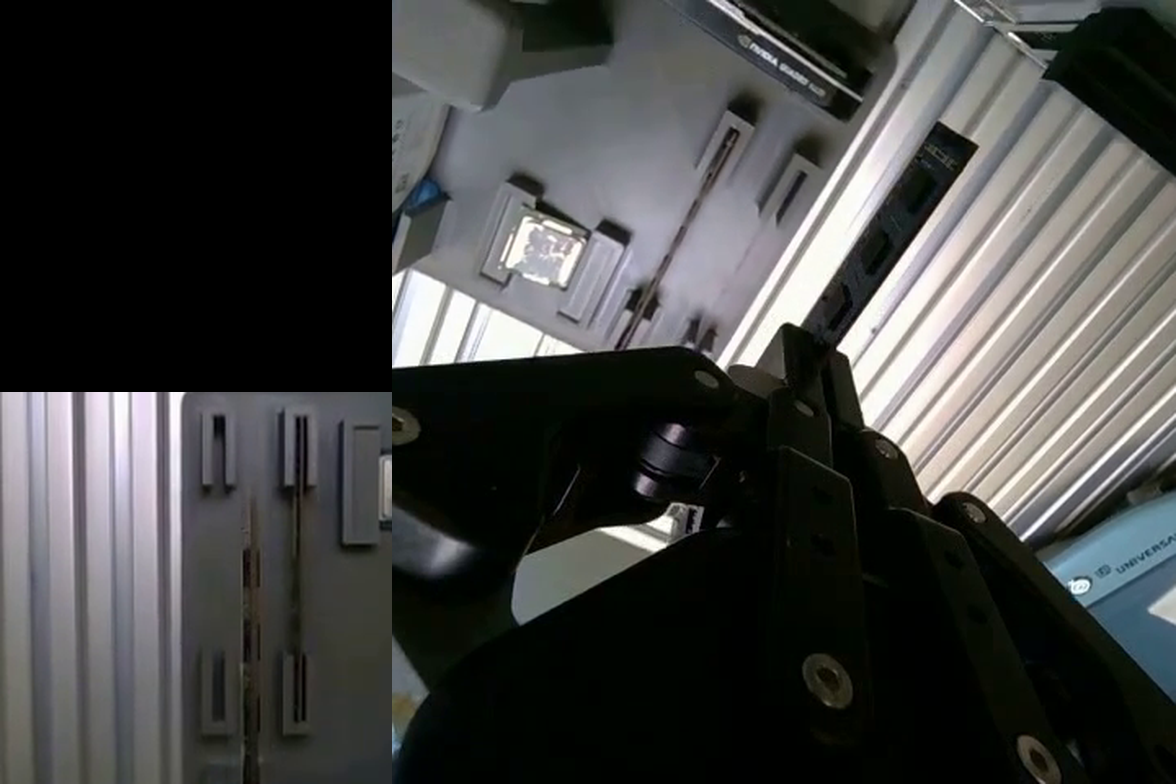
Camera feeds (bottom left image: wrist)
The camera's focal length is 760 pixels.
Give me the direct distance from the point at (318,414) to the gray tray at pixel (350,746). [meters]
0.155 m.
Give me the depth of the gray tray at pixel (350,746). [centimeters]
35.3 cm.
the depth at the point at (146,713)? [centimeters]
36.0 cm.
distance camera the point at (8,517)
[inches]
13.9 in.
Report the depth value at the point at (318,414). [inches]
13.5 in.
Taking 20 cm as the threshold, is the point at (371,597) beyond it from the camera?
Yep.
